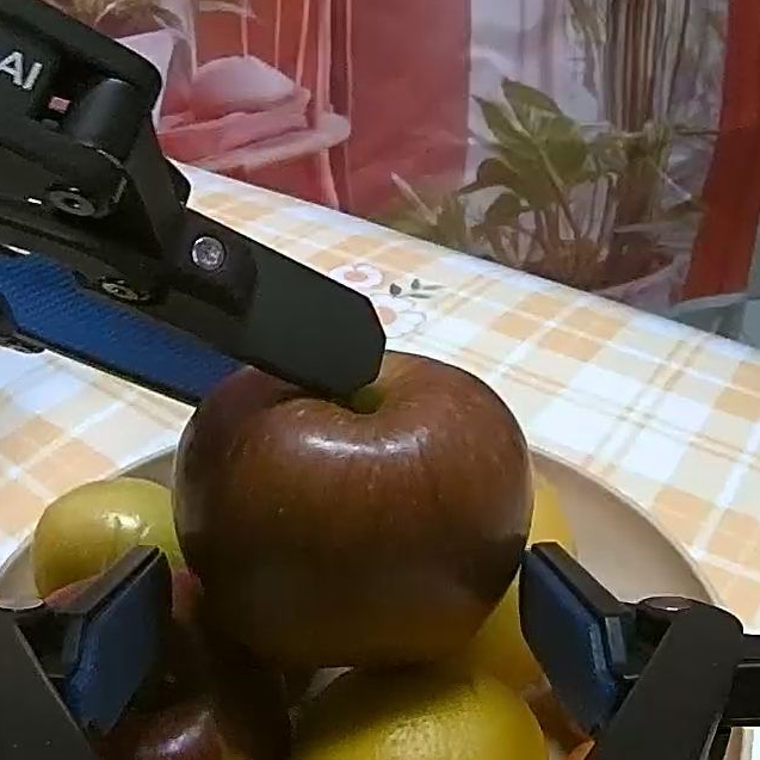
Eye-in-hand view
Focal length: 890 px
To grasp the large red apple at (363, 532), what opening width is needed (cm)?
5.4 centimetres.

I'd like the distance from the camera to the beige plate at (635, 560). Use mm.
234 millimetres.

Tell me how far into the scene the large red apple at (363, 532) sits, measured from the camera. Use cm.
12.1 centimetres.

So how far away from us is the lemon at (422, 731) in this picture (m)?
0.150 metres.

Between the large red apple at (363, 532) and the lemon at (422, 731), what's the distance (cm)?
5.4 centimetres.

